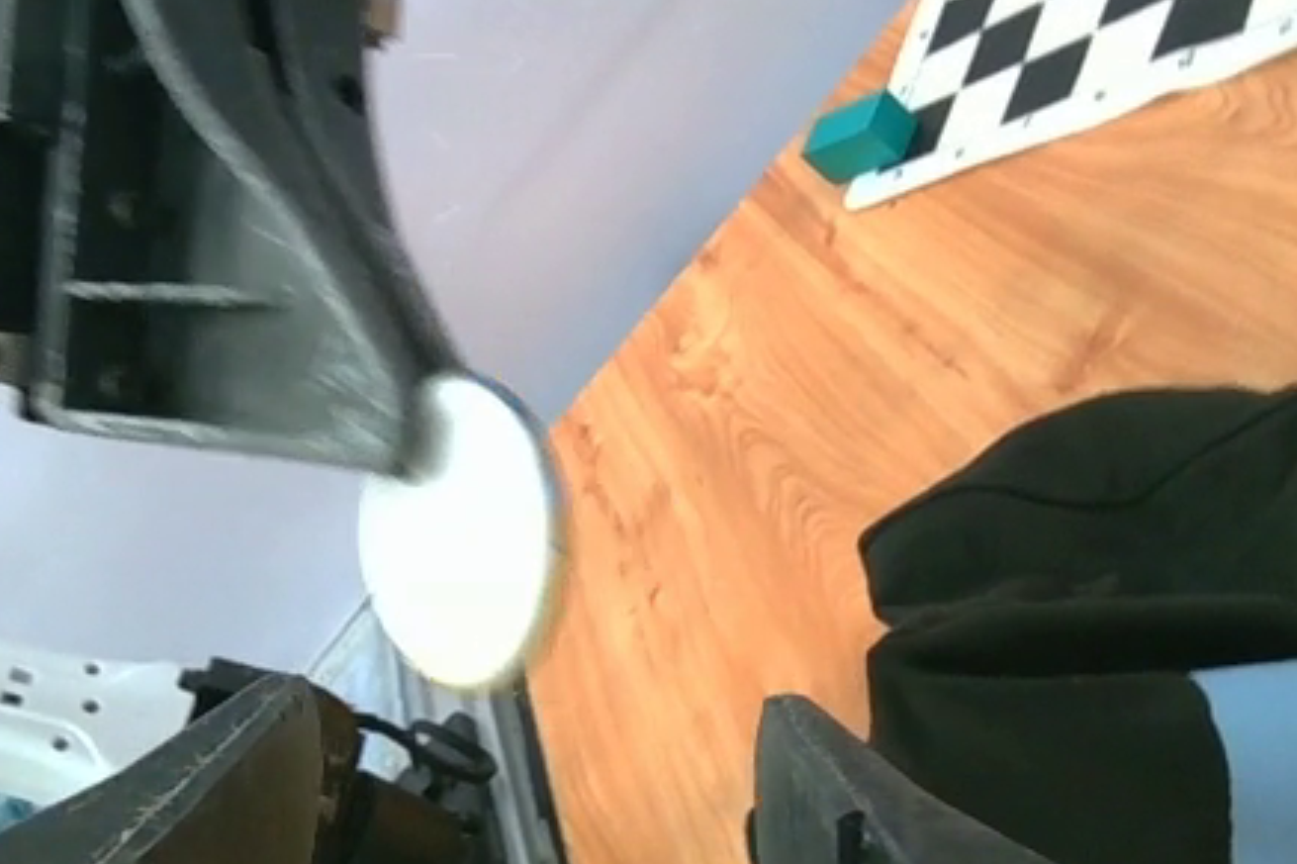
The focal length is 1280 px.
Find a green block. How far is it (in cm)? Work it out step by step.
Pixel: (862, 135)
Edge pixels: (805, 157), (911, 119)
Apparent size = sqrt((911 - 805)**2 + (157 - 119)**2) = 113 px
Real size ~ 5.3 cm
Distance = focal length * real size / apparent size = 1280 * 5.3 / 113 = 60.0 cm
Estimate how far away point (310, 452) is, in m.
0.187
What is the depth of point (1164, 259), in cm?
43.3
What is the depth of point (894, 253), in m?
0.568
